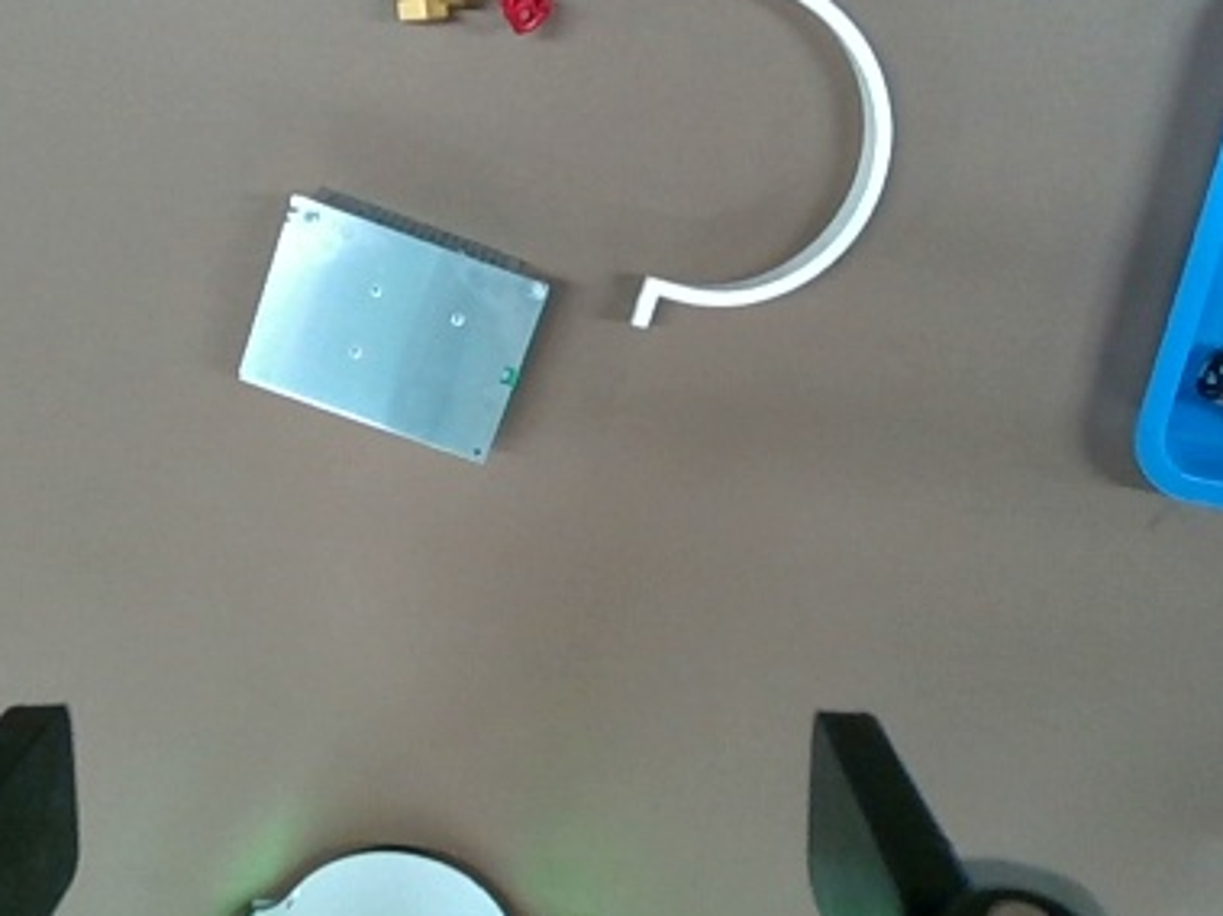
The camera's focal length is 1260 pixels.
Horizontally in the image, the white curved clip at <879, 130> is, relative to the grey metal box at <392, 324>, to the right.
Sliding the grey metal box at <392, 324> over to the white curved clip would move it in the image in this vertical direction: up.
